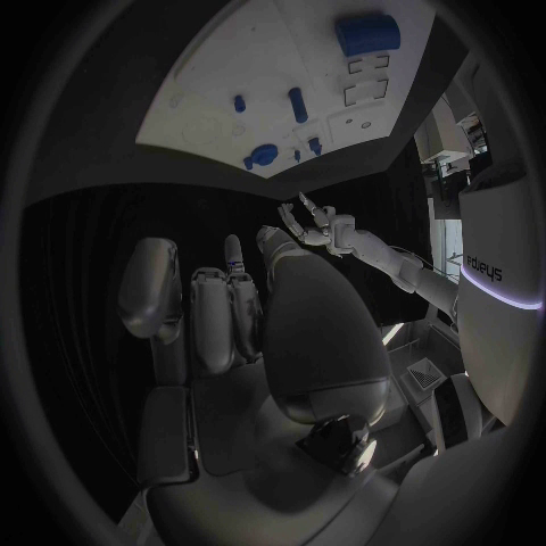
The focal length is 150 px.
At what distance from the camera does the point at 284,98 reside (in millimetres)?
156

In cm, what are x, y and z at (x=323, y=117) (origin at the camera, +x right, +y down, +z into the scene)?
(9.8, -22.6, 21.9)

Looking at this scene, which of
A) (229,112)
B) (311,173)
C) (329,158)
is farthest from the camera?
(311,173)

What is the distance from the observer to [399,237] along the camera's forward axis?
1059 mm

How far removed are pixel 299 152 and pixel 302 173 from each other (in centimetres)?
21.3

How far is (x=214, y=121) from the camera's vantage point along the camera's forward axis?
0.18m

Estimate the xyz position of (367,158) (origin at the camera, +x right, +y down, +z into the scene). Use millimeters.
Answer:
(357, -329, 438)

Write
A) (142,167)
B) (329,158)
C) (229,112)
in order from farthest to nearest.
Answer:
(329,158)
(142,167)
(229,112)

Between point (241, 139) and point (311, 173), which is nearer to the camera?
point (241, 139)

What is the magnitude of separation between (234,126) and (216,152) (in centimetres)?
7.4

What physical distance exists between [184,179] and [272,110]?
24.9cm

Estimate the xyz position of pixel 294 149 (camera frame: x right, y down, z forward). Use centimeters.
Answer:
(5.7, -23.6, 32.6)

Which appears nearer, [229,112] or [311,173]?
[229,112]

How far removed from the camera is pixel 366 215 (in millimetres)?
1124

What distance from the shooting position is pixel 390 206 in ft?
3.52

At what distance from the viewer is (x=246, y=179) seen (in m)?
0.44

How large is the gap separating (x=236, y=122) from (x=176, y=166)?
14.8 cm

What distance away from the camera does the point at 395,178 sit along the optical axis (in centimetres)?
102.6

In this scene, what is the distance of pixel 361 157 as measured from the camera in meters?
0.42

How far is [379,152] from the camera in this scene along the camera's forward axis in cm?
39.1

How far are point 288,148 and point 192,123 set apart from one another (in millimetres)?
223

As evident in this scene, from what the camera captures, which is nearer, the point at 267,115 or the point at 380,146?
the point at 267,115

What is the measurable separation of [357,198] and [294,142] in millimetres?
1064
